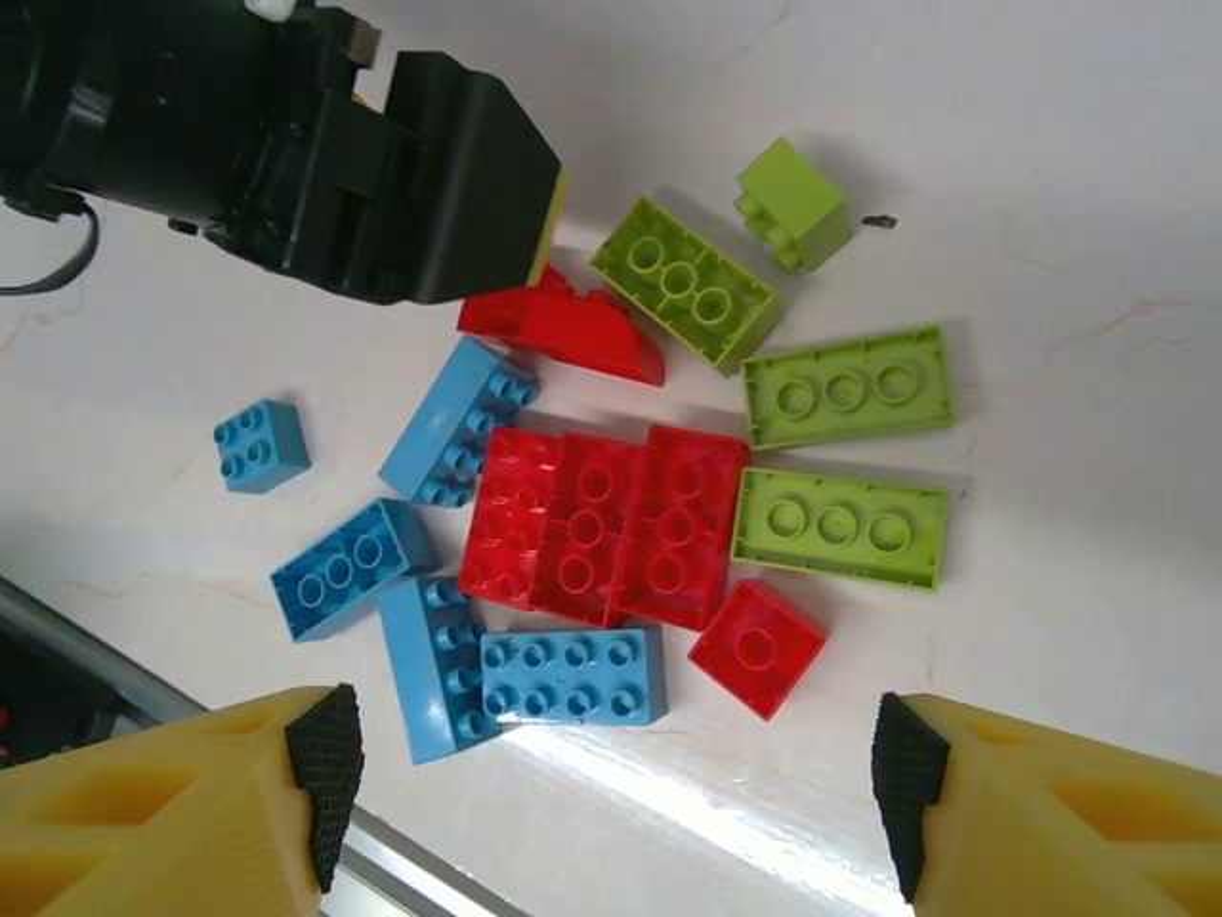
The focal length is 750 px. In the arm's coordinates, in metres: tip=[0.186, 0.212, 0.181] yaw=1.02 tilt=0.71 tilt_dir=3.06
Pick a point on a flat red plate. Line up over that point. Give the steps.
Flat red plate: at (611, 526)
Where the gripper would land: (790, 639)
Offset right in the image ≈ -0.061 m
Offset up in the image ≈ 0.036 m
Image right, in the arm's axes = (cos(yaw), sin(yaw)) = (cos(1.02), sin(1.02)) = (0.523, 0.852)
Image up, in the arm's axes = (-sin(yaw), cos(yaw)) = (-0.852, 0.523)
Move = offset right · image right + offset up · image up = -0.061 · (0.523, 0.852) + 0.036 · (-0.852, 0.523) = (-0.063, -0.033) m
Goal = tip + move = (0.186, 0.212) + (-0.063, -0.033) = (0.123, 0.179) m
Distance to move = √((-0.063)² + (-0.033)²) = 0.071 m
Already lined up (within 0.02 m)? 0.071 ≥ 0.02, so no
